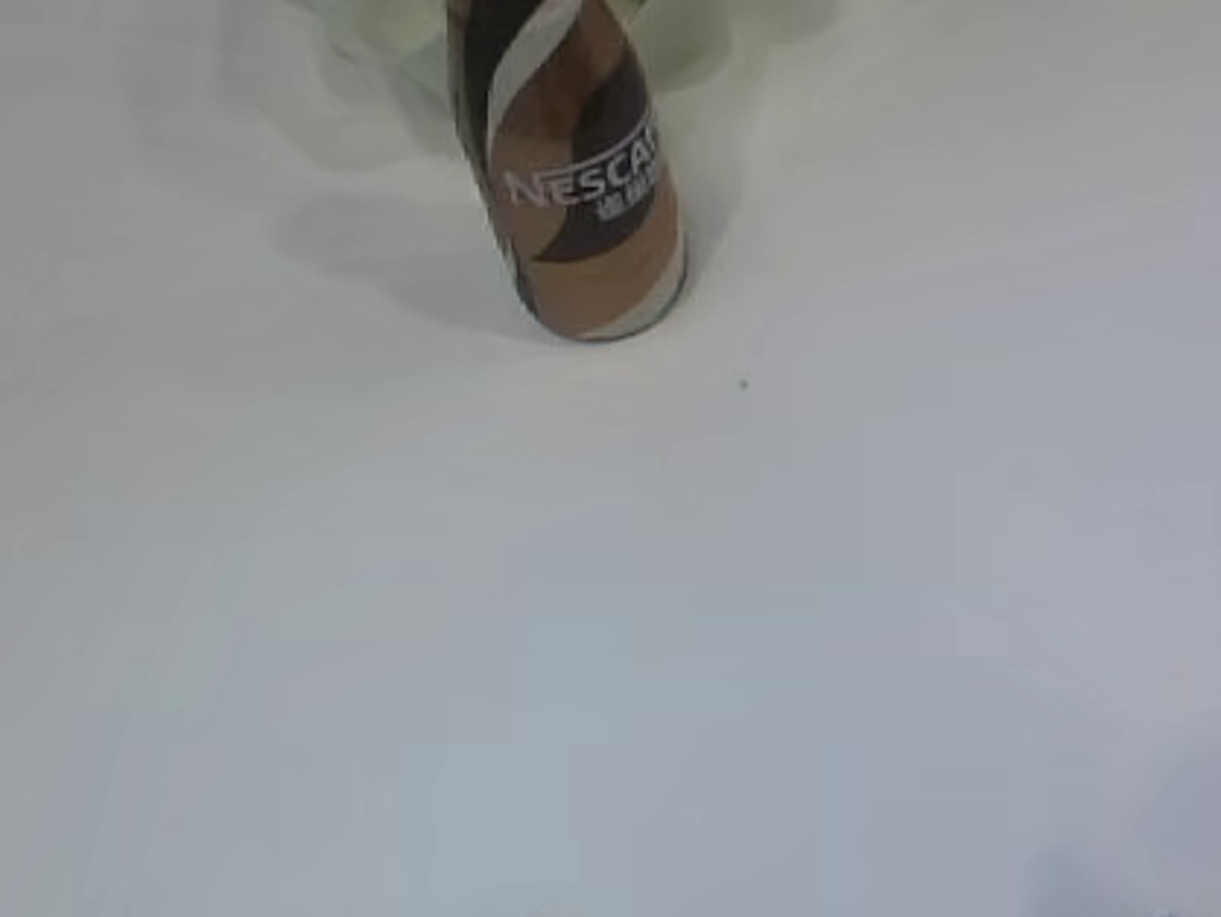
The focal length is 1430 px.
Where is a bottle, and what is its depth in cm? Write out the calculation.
Pixel: (559, 127)
Edge pixels: (480, 181), (658, 135)
Size in the image = √((658 − 480)² + (181 − 135)²) = 184 px
Actual size ≈ 5.3 cm
Depth = focal length × actual size / size in the image = 1430 × 5.3 / 184 = 41.2 cm
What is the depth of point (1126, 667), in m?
0.376
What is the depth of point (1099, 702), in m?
0.371
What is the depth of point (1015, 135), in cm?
49.7
